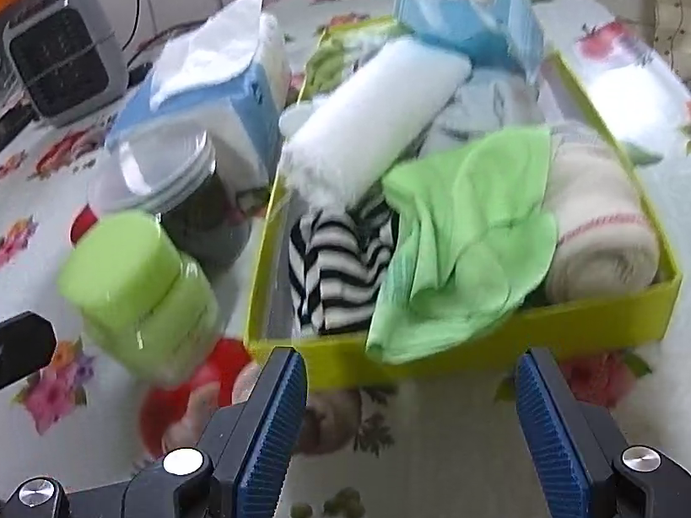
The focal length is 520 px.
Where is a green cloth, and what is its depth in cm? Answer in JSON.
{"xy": [477, 236], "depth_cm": 17.1}
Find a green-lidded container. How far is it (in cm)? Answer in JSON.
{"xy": [144, 297], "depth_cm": 17.0}
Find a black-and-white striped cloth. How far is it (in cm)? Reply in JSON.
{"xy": [336, 251], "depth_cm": 18.3}
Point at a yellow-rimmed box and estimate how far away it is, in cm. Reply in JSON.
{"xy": [631, 320], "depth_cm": 16.0}
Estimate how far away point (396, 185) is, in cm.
20.2
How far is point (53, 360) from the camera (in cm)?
22.2
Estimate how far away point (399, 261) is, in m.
0.172
